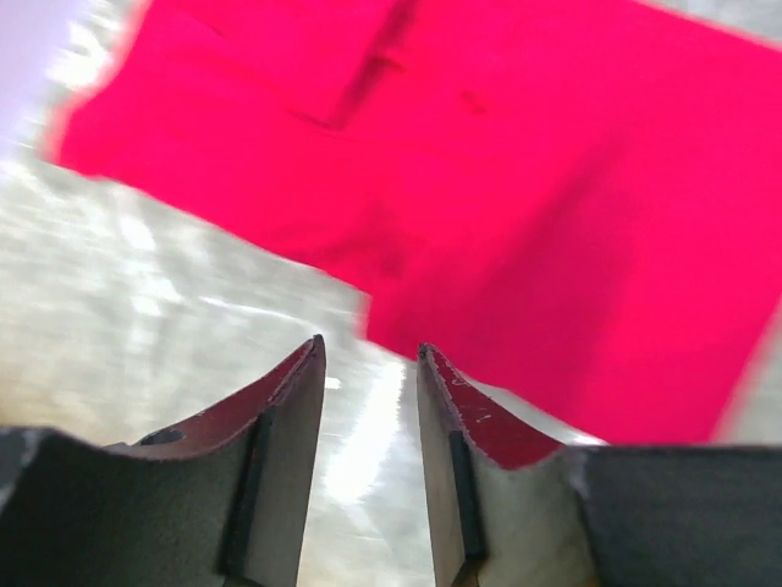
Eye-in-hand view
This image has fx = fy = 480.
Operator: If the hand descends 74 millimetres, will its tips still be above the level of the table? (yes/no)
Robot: Yes.
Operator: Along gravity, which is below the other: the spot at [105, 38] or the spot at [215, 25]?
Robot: The spot at [105, 38].
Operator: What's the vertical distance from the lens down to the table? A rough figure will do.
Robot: 275 millimetres.
